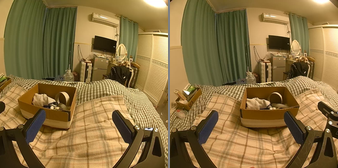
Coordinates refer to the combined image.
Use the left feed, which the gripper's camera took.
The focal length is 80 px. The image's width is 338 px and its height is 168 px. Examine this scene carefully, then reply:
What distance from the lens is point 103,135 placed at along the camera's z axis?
0.19 metres

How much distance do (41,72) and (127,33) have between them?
310.2 cm

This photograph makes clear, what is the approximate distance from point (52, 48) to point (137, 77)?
2923mm

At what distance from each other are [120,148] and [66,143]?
0.15m

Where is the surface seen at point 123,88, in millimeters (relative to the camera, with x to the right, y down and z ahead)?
(288, 28, 528)

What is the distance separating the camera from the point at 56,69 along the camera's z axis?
2335 millimetres

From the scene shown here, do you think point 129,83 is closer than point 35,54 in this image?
No

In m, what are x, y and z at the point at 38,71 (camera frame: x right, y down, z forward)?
(-1.214, -0.341, 1.865)

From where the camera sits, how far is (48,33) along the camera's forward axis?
1860 mm

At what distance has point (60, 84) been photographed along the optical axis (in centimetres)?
60.5

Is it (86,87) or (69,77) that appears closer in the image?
(86,87)

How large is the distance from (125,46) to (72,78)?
2060 millimetres

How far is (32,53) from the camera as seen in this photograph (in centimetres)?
138.3

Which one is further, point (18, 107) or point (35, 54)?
point (35, 54)

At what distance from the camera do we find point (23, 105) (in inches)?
8.84

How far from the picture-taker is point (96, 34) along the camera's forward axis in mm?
2061

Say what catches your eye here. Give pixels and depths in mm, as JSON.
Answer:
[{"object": "box", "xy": [53, 116], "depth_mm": 234}]

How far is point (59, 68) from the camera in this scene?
2.34 m
